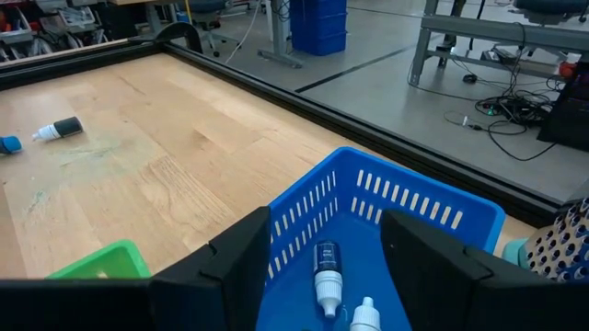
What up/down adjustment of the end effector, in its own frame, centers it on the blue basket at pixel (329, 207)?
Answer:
It's 2.2 in down.
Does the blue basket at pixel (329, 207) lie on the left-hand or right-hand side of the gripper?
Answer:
Right, judging by the image.
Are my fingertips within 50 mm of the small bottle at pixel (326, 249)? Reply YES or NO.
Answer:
NO
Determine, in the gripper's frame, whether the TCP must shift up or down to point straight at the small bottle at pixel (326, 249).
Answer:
It's down.
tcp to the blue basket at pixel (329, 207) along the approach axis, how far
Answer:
4.3 in.
